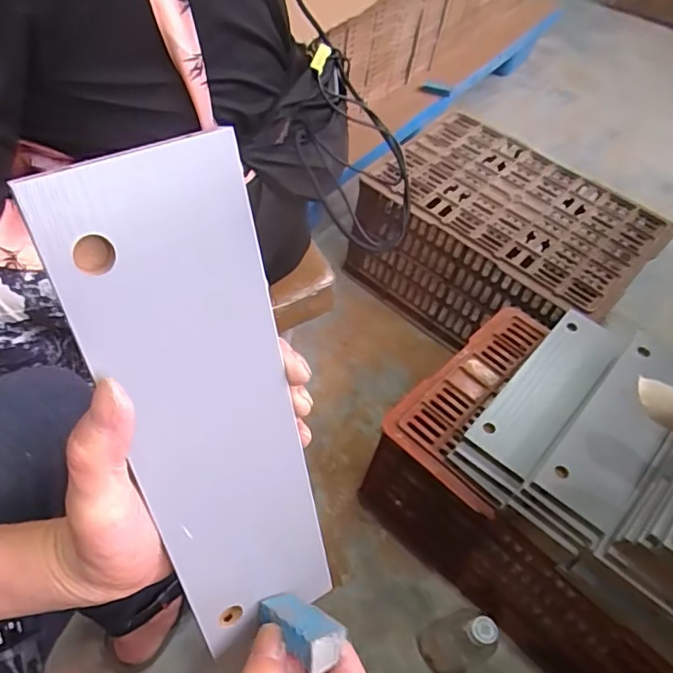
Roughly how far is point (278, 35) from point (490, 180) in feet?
1.753

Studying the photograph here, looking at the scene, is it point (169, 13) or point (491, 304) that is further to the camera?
point (491, 304)

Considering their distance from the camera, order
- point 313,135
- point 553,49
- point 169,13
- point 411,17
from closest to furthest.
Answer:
point 169,13
point 313,135
point 411,17
point 553,49

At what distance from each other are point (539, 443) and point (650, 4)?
5.165ft

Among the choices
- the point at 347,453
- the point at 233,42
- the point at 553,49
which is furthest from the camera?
the point at 553,49

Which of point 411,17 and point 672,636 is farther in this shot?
point 411,17

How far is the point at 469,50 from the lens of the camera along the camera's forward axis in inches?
55.36

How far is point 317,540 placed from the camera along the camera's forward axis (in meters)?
0.292

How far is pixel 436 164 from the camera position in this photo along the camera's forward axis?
99.5cm

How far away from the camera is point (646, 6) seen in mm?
1675

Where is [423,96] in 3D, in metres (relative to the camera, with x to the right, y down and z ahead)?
(0.195, -0.551, 1.346)

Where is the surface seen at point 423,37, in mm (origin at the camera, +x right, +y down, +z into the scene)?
(173, -612, 1207)

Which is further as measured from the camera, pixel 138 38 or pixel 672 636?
pixel 672 636

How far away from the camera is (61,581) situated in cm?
24.5

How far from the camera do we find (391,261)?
1.046 metres

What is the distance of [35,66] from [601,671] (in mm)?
909

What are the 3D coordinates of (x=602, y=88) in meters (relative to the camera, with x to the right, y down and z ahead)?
(0.692, -0.643, 1.569)

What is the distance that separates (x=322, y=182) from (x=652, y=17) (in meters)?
1.527

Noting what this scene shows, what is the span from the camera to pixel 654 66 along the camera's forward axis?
1677mm

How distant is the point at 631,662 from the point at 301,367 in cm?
63.7

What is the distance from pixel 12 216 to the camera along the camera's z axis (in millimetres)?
545

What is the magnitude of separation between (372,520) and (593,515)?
0.363 m

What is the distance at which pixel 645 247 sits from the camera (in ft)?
2.988
